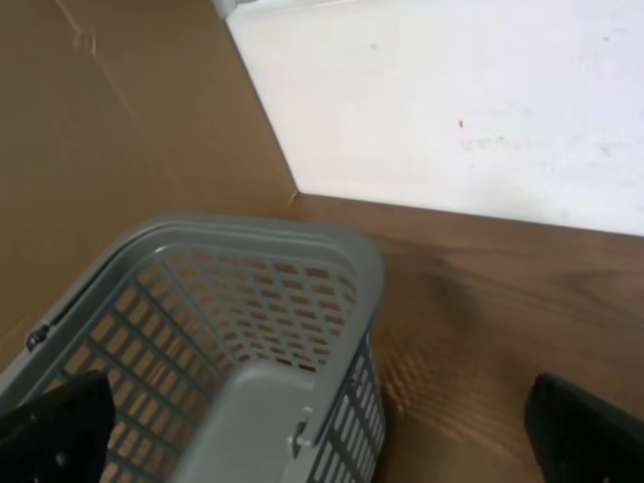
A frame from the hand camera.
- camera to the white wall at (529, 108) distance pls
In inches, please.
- Approx. 21.8in.
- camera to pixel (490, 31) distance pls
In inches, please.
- Approx. 20.1in.
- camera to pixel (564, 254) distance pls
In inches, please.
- Approx. 24.2in.
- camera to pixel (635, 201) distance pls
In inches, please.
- Approx. 22.4in.
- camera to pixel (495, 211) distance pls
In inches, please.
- Approx. 27.3in.
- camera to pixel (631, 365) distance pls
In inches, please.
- Approx. 19.2in.
